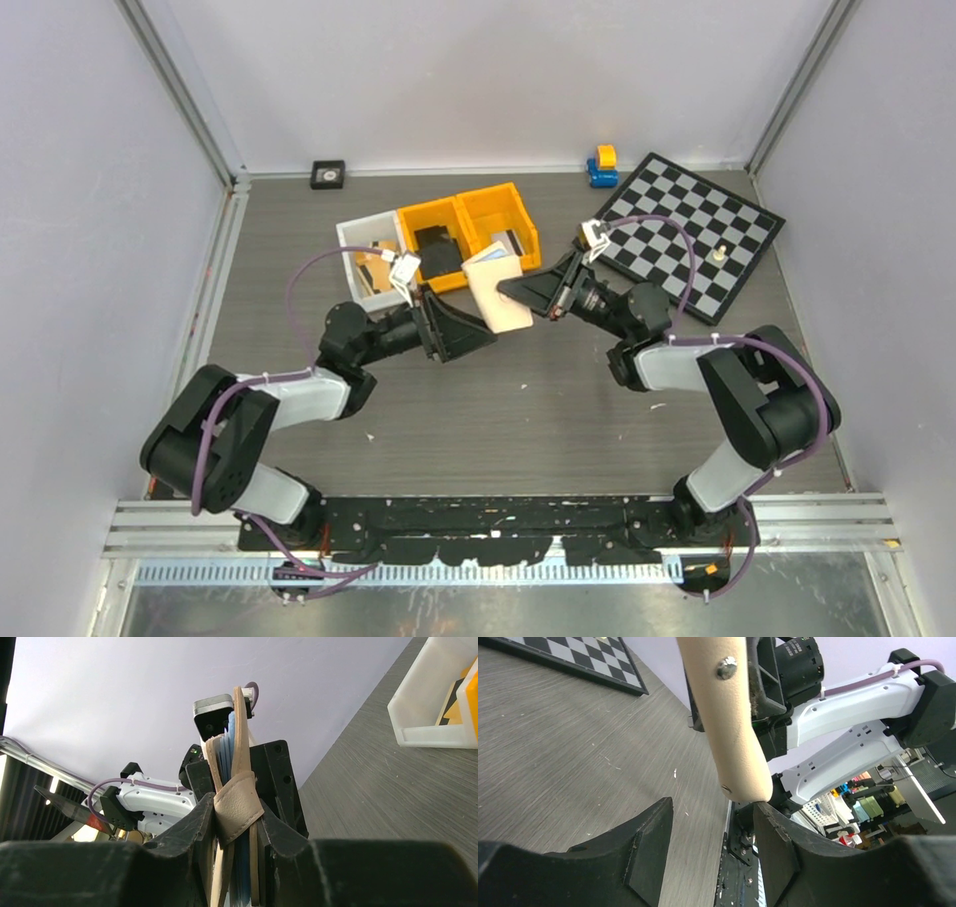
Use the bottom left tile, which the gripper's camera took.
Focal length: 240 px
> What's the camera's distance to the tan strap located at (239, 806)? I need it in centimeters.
11.3
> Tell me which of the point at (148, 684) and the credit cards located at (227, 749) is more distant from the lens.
point at (148, 684)
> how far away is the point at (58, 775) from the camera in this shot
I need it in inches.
30.6
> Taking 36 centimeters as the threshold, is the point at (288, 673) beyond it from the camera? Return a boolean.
True
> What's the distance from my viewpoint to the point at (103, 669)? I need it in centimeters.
68.9
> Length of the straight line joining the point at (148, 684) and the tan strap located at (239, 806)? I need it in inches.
27.5
